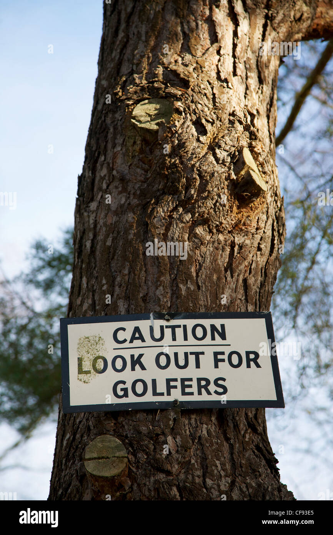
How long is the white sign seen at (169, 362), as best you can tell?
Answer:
~0.49 meters.
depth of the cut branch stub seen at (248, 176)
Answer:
~1.58 meters.
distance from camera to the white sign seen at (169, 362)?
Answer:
~1.47 meters.
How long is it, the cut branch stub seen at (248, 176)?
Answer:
~0.13 meters.
